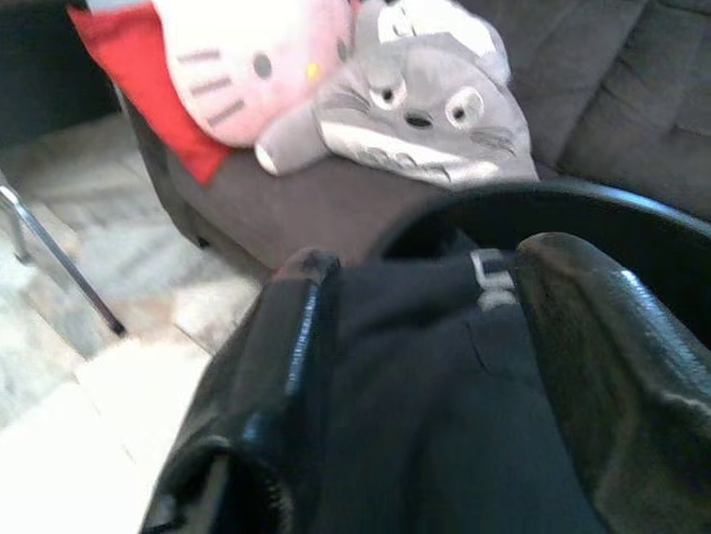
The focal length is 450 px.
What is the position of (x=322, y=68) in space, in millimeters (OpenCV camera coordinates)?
(-61, -350, 813)

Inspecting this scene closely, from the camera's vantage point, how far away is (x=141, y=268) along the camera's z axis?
1.193 m

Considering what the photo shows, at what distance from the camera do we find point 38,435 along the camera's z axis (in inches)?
34.69

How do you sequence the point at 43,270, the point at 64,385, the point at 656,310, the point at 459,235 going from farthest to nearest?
the point at 43,270 → the point at 64,385 → the point at 459,235 → the point at 656,310

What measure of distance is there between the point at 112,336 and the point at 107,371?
92mm

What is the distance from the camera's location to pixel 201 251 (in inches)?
48.92

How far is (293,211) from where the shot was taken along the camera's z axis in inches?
31.12

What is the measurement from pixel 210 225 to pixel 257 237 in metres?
0.235

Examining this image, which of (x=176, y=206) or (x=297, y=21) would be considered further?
(x=176, y=206)

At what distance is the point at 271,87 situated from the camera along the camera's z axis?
771mm

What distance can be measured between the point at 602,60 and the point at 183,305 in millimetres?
1044

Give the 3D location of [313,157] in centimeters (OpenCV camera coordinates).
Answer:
(-7.7, -18.7, 80.5)

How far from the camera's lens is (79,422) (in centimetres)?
90.1

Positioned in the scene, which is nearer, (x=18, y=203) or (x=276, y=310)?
(x=276, y=310)

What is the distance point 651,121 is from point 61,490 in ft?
4.086

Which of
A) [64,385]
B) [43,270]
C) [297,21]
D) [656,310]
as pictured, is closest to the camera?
[656,310]

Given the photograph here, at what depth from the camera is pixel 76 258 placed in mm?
1208

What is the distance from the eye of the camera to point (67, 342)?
102.9cm

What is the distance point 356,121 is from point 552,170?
1.371 feet

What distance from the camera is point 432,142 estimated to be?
720mm

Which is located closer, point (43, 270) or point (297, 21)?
point (297, 21)

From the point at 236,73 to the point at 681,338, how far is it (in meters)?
0.794

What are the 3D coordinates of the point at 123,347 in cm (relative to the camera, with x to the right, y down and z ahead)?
(-53.3, 19.7, 102.3)
